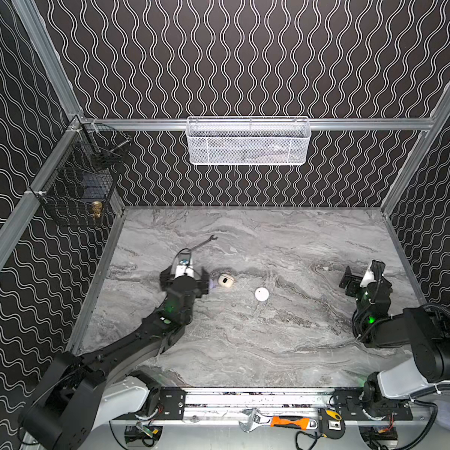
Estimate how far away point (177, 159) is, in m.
1.093
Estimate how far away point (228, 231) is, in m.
1.153
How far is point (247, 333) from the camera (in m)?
0.888
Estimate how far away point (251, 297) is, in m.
0.965
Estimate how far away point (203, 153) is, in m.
0.905
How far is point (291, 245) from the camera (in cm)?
111.0
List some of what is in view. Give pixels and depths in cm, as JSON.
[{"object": "white mesh basket", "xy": [227, 140], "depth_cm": 61.1}, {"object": "black wire basket", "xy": [79, 190], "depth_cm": 95.7}]
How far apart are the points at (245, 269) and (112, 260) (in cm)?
50.8
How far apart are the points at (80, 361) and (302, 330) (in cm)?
65.0
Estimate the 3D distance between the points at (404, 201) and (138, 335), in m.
1.102
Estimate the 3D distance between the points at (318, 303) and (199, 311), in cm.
40.4
